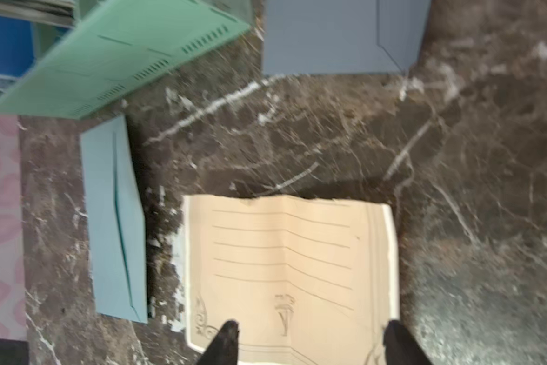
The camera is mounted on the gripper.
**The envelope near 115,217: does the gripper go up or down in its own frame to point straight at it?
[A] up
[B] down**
B

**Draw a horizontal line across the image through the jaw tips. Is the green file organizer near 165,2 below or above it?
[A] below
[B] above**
B

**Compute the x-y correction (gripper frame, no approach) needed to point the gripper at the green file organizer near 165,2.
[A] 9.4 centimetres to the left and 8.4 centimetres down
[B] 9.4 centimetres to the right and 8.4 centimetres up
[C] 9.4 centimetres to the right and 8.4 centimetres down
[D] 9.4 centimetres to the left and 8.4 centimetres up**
D

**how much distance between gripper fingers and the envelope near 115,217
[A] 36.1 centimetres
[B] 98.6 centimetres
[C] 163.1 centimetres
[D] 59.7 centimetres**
A

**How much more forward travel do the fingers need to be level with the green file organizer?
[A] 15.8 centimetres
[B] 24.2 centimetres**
A

